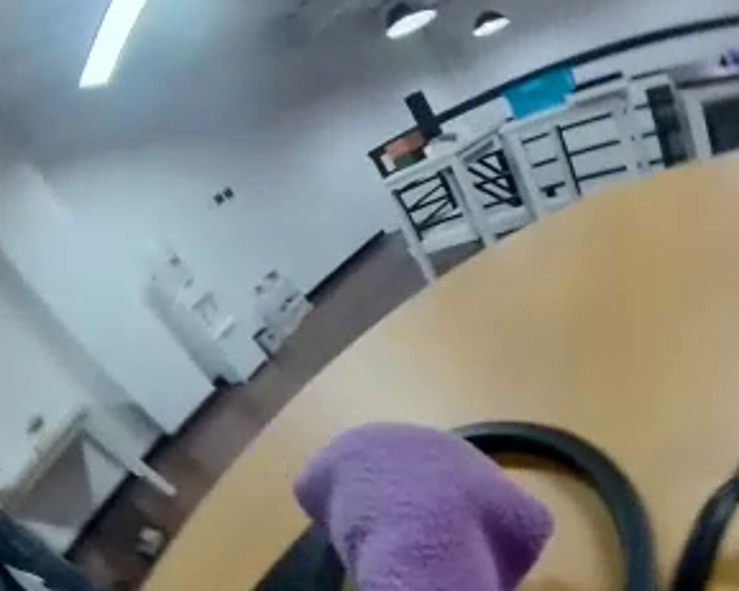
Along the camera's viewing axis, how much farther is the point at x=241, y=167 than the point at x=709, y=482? The point at x=241, y=167 is 3773 millimeters farther back.
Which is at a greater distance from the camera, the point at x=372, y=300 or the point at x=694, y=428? It would be the point at x=372, y=300.
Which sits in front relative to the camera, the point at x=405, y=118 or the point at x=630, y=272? That's the point at x=630, y=272.
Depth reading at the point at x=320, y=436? Around 255 millimeters.
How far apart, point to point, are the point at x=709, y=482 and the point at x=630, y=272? approx 183 millimeters
